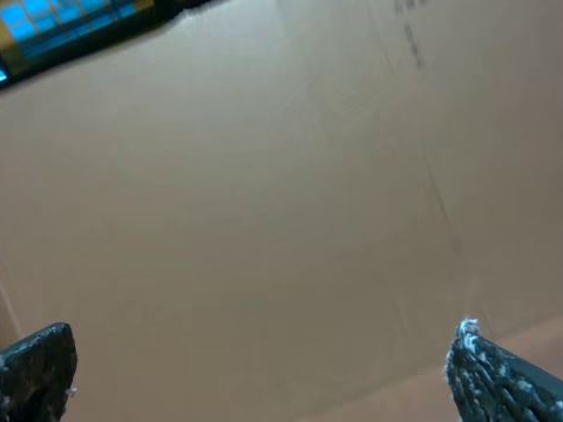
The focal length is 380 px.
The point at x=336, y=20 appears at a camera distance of 67.4 centimeters.
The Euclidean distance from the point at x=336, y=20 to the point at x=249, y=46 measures 16.0 centimeters.
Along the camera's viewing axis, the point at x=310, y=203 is 68.7 centimeters out.
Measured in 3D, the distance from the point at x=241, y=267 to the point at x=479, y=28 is 59.9 centimeters.
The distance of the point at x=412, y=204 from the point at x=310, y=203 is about 18.3 centimeters.
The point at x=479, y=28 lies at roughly 67.8 centimeters from the camera.
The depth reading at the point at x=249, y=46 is 67.3 centimeters.
